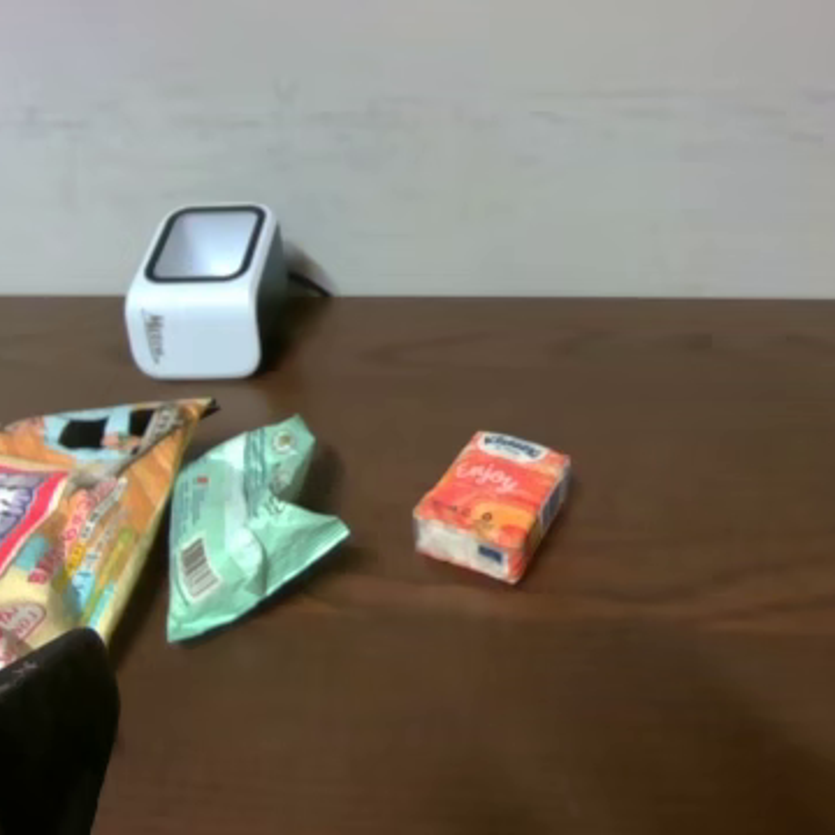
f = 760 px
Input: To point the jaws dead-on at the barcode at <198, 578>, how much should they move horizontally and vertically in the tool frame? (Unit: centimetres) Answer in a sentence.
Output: The in-plane displacement from the gripper axis to the barcode at <198, 578> amounts to 11.8 centimetres left and 11.9 centimetres down.
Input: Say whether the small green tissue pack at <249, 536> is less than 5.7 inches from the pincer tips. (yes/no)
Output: No
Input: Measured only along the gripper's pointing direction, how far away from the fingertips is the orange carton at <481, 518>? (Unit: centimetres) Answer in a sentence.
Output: Moving straight along its axis, the tool tip reaches the level of the orange carton at <481, 518> after 20.9 centimetres.
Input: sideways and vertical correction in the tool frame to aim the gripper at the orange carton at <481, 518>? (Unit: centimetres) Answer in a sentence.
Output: To center the orange carton at <481, 518> on the tool axis, the gripper moves 0.2 centimetres left and 10.7 centimetres down.
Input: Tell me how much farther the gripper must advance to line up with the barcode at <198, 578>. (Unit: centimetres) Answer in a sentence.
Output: Along the tool axis, the barcode at <198, 578> sits beyond the tool tip by 18.1 centimetres.
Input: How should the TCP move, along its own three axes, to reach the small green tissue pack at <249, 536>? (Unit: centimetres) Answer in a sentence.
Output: Measured from the fingertips in the tool frame, the small green tissue pack at <249, 536> lies 9.7 centimetres left, 10.4 centimetres down and 18.8 centimetres forward.
